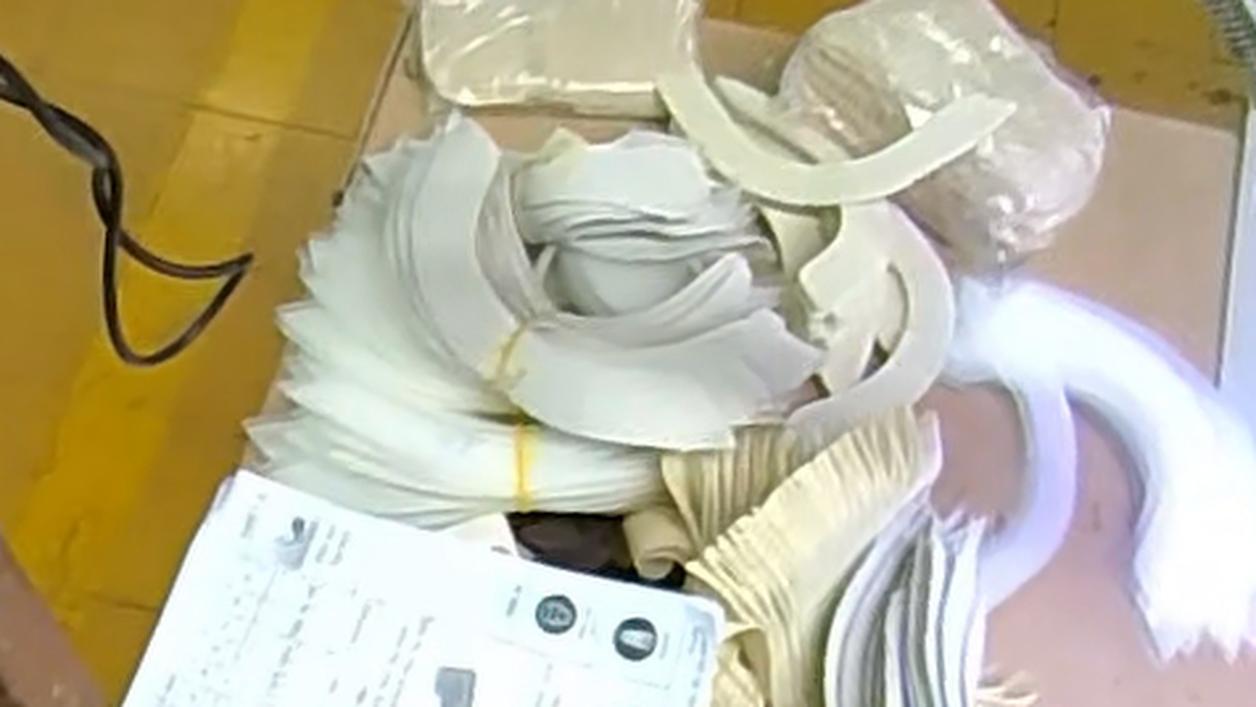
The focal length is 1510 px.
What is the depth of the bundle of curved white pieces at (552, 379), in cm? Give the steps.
Edge pixels: (281, 354), (819, 354)
Real size: about 23.4 cm
Size in pixels = 819 - 281 = 538 px
Depth = focal length * real size / size in pixels = 1510 * 23.4 / 538 = 65.7 cm
